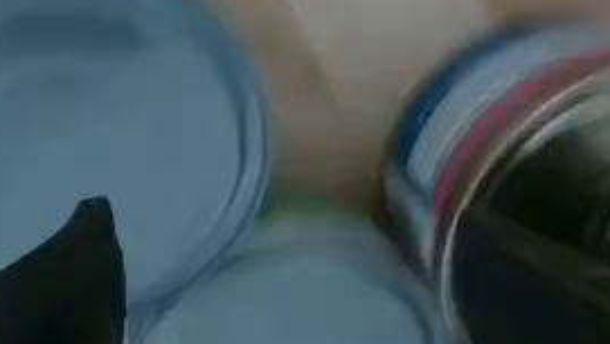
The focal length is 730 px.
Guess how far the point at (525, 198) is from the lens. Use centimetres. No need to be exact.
17 centimetres
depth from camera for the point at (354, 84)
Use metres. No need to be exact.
0.19 metres
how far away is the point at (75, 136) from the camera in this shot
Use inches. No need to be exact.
6 inches
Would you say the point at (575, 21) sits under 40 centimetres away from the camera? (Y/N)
Y
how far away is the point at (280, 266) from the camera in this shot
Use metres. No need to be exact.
0.17 metres
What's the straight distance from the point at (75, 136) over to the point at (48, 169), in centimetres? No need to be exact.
1 centimetre
